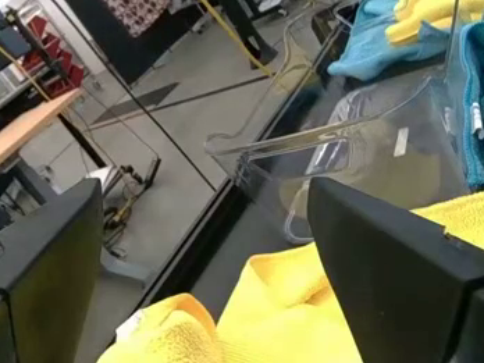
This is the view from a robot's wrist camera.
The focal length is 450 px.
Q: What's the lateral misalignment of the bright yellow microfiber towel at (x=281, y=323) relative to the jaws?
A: Roughly 5.0 cm to the right for the bright yellow microfiber towel at (x=281, y=323).
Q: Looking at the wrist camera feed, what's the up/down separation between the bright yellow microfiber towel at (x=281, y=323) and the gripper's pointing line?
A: Target offset 14.1 cm down.
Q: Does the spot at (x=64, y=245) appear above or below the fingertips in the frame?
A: In the frame, the spot at (x=64, y=245) is below the fingertips.
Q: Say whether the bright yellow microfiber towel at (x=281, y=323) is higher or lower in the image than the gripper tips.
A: The bright yellow microfiber towel at (x=281, y=323) is lower in the image.
